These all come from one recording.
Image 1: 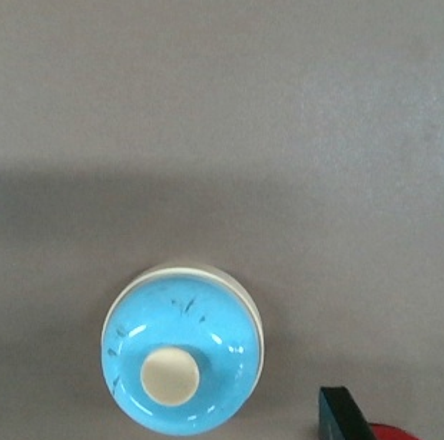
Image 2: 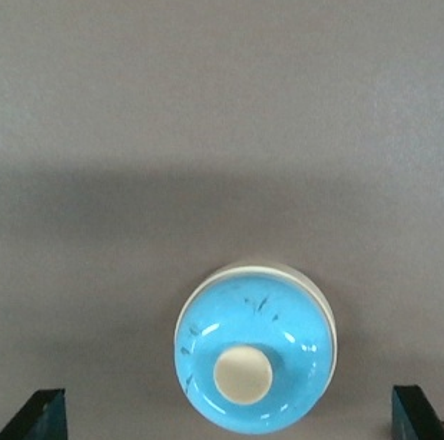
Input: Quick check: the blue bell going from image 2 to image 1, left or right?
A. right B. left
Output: B. left
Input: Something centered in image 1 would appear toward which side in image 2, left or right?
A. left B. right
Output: B. right
